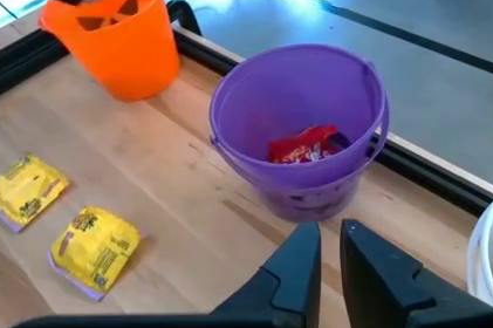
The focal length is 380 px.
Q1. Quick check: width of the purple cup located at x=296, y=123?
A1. 0.150 m

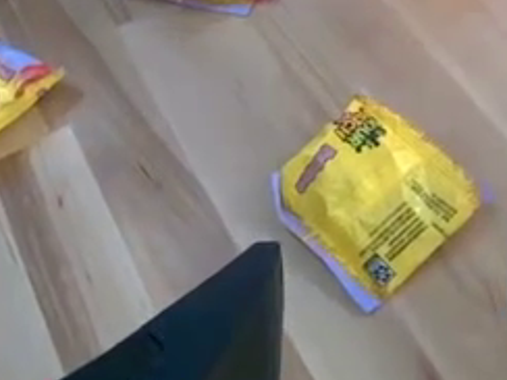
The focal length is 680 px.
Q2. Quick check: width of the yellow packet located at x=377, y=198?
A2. 0.072 m

